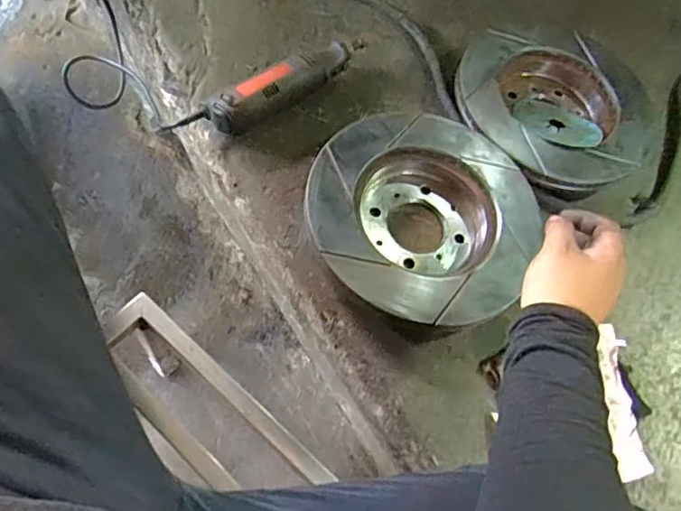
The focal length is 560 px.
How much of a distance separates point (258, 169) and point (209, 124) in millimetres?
84

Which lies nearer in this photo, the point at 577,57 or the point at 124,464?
the point at 124,464

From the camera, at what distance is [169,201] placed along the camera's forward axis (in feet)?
2.762

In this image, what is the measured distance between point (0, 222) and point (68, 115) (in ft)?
1.846

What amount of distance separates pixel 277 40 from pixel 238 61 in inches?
2.45

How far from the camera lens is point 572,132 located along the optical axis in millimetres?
691

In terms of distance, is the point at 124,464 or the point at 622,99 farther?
the point at 622,99

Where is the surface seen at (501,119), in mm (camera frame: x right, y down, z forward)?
(194, -164, 673)

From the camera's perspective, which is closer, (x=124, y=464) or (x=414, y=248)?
(x=124, y=464)

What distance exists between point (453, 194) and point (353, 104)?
173 millimetres

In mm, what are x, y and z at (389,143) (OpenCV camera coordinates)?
(54, -124, 616)

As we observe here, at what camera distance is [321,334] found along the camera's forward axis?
0.595 meters

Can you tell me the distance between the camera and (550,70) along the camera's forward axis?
73.5 centimetres

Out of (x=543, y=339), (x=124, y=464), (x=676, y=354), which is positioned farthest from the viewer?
(x=676, y=354)

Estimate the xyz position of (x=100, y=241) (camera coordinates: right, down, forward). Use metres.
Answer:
(-0.333, -0.019, 0.775)

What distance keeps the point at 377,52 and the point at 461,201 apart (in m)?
0.243

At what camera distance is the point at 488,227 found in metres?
0.607

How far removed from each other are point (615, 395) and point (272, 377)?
16.51 inches

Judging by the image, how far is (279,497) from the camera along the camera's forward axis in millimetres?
390

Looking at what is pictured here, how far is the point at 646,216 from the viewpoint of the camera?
68.5 cm

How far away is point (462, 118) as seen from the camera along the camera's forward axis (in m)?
0.680

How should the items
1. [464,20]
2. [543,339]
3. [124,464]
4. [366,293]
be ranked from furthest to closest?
[464,20] → [366,293] → [543,339] → [124,464]

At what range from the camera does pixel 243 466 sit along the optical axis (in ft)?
2.294
